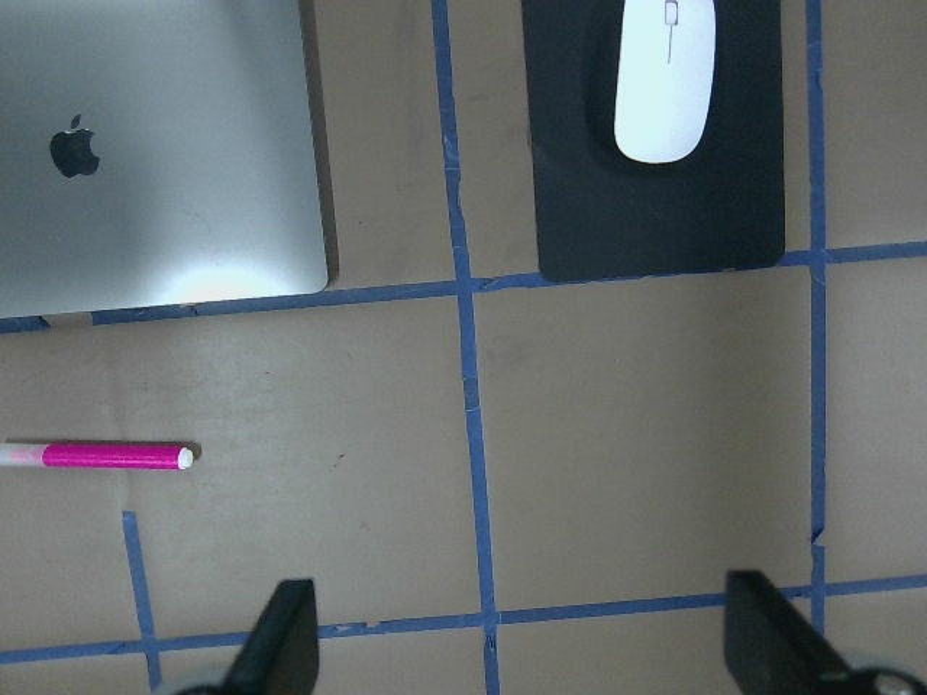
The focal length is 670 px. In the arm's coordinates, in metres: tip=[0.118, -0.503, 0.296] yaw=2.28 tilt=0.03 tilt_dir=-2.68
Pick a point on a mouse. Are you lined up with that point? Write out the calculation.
Mouse: pixel (668, 35)
Going straight down, the gripper lands at: (482, 396)
Gap right in the image ≈ 0.118 m
Gap up in the image ≈ 0.225 m
Image right, in the arm's axes = (cos(yaw), sin(yaw)) = (cos(2.28), sin(2.28)) = (-0.651, 0.759)
Image up, in the arm's axes = (-sin(yaw), cos(yaw)) = (-0.759, -0.651)
Move = gap right × image right + gap up × image up = 0.118 × (-0.651, 0.759) + 0.225 × (-0.759, -0.651) = (-0.248, -0.057) m
Goal = tip + move = (0.118, -0.503) + (-0.248, -0.057) = (-0.130, -0.560) m
Distance to move = √((-0.248)² + (-0.057)²) = 0.254 m
Lined up (within 0.02 m)? 0.254 ≥ 0.02, so no
